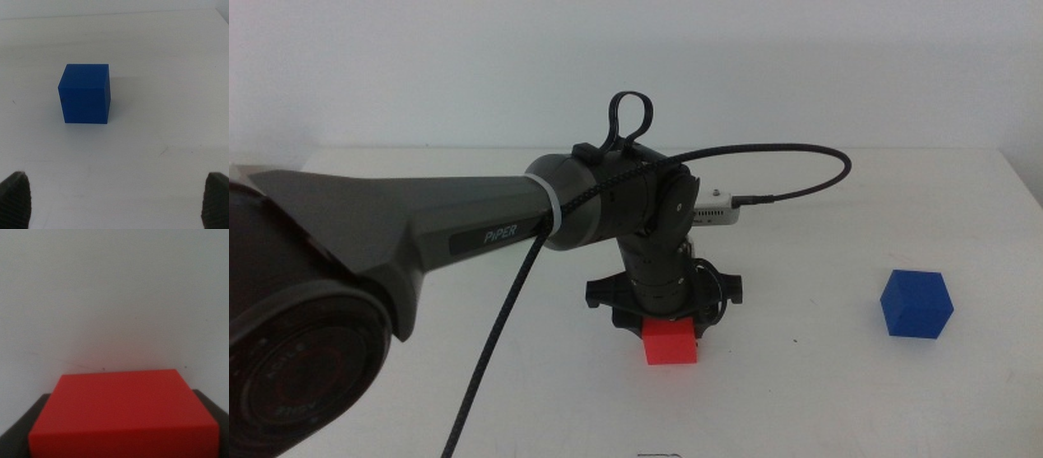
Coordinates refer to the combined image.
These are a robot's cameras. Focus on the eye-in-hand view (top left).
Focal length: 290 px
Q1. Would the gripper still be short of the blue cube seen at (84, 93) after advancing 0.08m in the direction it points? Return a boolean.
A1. True

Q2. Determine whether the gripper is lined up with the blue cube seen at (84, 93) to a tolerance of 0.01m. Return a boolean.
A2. False

